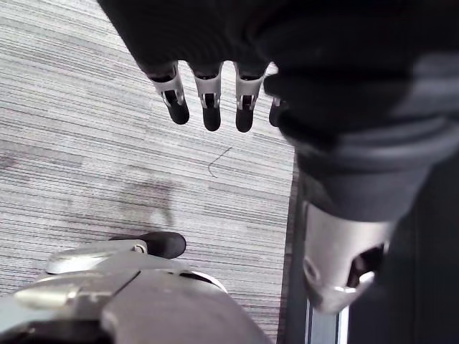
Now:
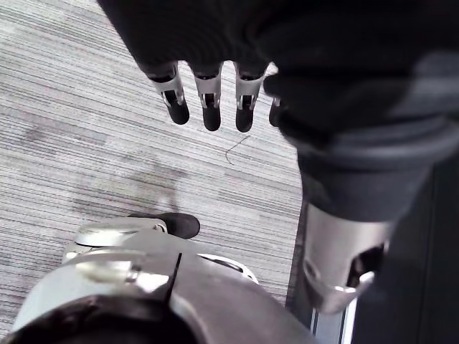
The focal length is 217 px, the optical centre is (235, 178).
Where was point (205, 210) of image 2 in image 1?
[190, 226]
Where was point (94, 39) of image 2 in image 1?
[66, 60]
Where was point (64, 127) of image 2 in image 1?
[37, 152]
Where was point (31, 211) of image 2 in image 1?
[5, 243]
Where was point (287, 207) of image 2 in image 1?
[274, 216]
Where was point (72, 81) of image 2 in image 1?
[44, 104]
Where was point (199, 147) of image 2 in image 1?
[180, 163]
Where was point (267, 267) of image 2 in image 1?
[257, 280]
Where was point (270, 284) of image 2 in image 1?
[263, 297]
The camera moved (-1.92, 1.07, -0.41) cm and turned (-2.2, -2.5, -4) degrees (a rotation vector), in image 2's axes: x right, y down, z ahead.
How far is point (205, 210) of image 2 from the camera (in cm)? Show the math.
In image 1: (190, 226)
Lens distortion: small
With the camera's turn undone = (190, 226) rotated by (2.2, 2.5, 4) degrees = (197, 214)
Disparity in x = 197 - 205 = -8 px, too small to triangulate
Estimated depth ≈ 57.8 cm
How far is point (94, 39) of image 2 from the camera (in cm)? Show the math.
In image 1: (66, 60)
Lens distortion: small
With the camera's turn undone = (66, 60) rotated by (2.2, 2.5, 4) degrees = (86, 42)
Disparity in x = 86 - 94 = -8 px, too small to triangulate
Estimated depth ≈ 55.9 cm
